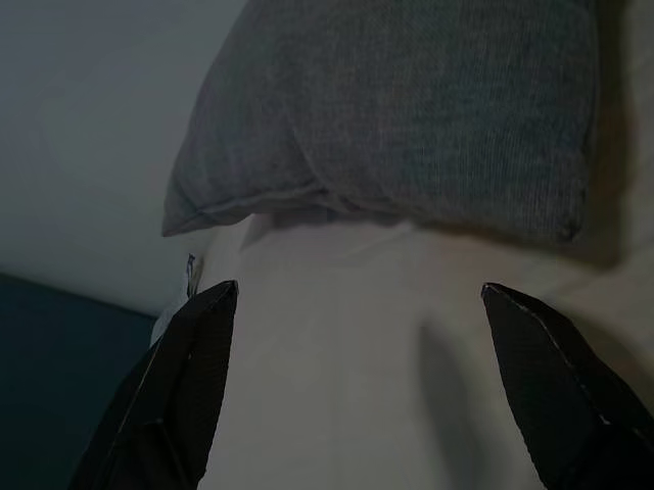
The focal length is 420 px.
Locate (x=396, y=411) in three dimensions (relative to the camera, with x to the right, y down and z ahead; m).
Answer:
(0.026, 0.063, 0.152)

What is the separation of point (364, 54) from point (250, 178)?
0.123 m

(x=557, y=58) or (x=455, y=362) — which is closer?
(x=557, y=58)

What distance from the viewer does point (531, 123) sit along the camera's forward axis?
0.094m

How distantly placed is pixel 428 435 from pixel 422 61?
114mm

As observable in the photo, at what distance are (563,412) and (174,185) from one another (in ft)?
1.103

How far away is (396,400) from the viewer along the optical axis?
155 millimetres

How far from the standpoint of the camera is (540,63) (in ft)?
0.312

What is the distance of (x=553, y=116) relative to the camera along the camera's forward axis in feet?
0.306

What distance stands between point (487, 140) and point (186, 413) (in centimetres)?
8.8

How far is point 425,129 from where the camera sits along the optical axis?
11.3 cm

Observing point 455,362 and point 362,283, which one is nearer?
point 455,362

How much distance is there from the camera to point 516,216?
101mm

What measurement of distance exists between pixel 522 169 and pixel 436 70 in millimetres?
36

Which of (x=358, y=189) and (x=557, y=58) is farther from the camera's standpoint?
(x=358, y=189)

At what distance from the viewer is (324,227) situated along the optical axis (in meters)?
0.263

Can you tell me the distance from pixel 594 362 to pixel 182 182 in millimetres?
313

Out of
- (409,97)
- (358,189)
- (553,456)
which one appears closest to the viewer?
(553,456)

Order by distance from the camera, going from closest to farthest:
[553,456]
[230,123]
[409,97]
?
[553,456], [409,97], [230,123]

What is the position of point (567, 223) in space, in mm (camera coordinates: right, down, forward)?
(56, -4, 95)

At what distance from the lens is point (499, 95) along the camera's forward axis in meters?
0.098

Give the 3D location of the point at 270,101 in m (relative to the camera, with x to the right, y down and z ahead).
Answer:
(-0.026, -0.064, 0.191)

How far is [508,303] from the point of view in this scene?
9.8cm
